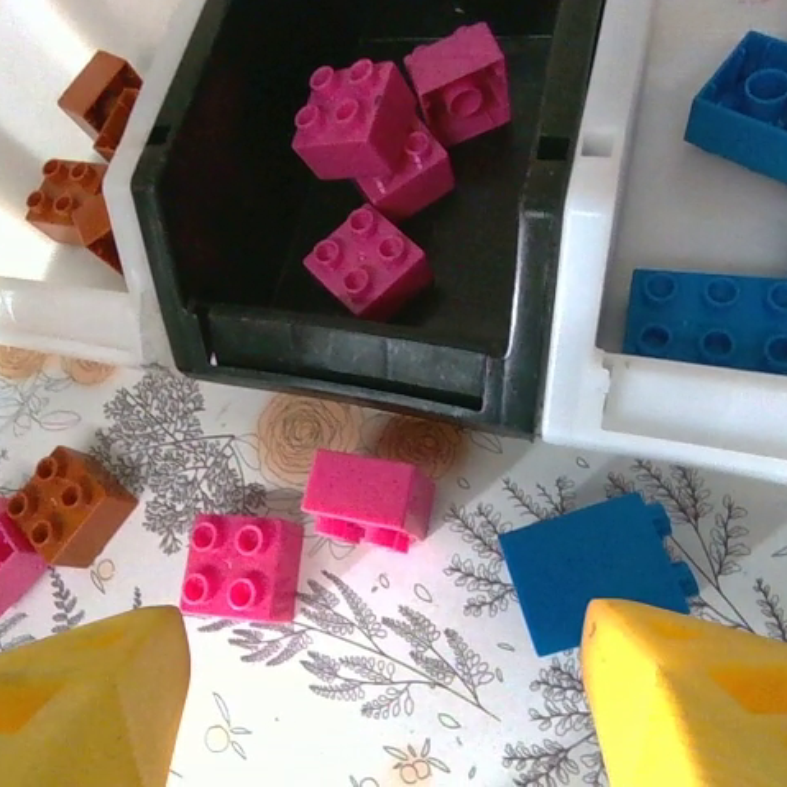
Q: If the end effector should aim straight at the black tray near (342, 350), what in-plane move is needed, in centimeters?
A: 1.1 centimetres to the left / 0.2 centimetres up
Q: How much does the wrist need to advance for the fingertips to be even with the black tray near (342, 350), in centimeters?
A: approximately 10.9 centimetres
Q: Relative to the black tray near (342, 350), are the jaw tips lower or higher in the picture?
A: lower
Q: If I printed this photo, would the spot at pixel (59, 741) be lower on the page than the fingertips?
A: yes
